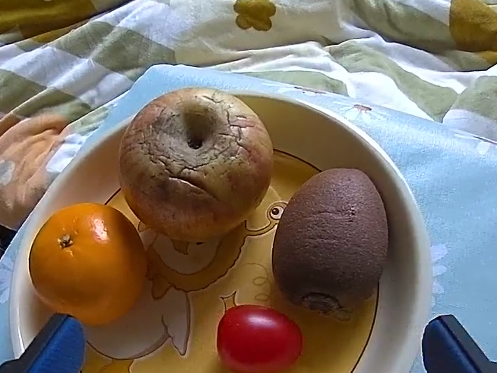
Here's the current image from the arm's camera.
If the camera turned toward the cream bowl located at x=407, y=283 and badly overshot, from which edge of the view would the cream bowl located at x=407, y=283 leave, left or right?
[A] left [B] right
A
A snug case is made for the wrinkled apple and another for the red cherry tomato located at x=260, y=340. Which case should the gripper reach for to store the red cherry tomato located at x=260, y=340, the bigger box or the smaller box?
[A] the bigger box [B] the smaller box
B
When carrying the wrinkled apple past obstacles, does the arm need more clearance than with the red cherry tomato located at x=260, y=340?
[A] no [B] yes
B
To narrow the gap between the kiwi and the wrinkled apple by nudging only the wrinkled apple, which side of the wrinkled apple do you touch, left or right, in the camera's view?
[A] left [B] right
A
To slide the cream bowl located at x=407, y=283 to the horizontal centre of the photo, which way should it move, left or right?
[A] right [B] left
B
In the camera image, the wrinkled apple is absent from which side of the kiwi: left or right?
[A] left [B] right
B
